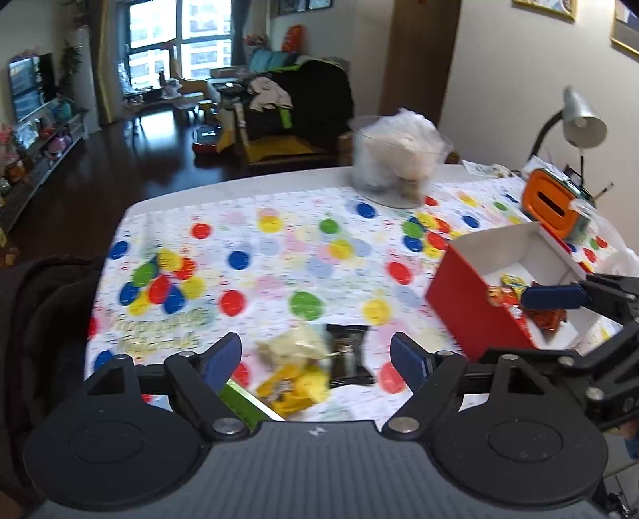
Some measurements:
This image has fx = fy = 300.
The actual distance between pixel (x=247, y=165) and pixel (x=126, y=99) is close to 224 centimeters.
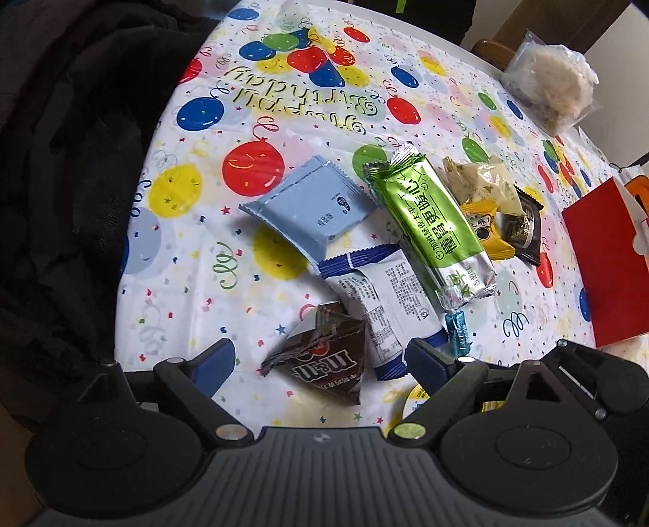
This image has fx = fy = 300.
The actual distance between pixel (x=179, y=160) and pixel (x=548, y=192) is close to 46 centimeters.
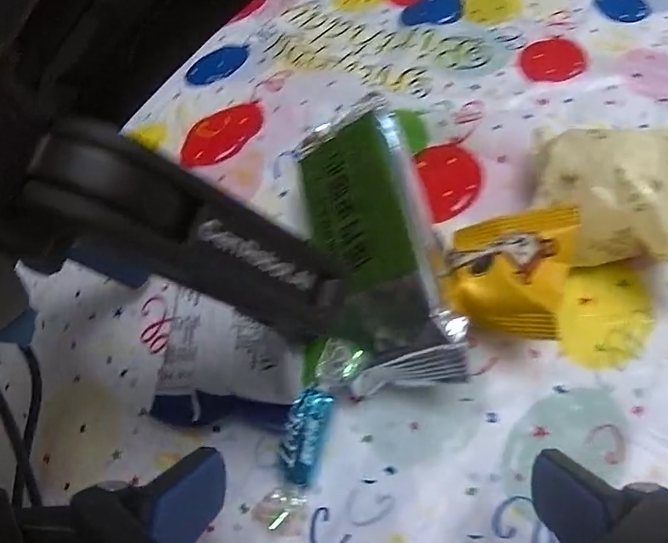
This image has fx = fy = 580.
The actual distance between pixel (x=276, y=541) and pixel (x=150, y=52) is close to 40 centimeters.
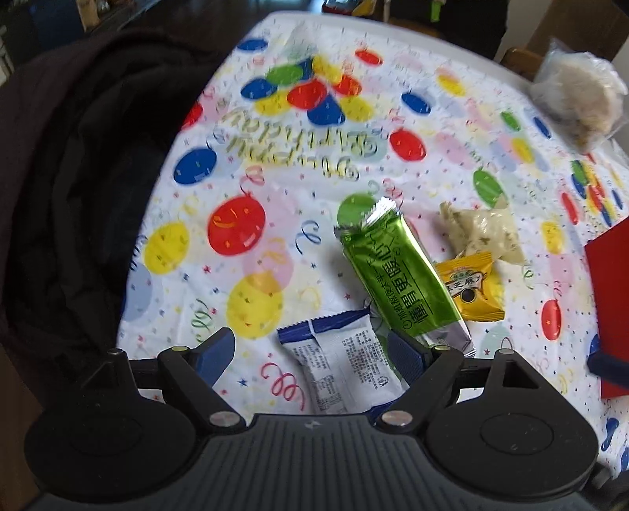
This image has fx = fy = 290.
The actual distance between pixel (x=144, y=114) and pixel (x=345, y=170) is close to 26 centimeters.
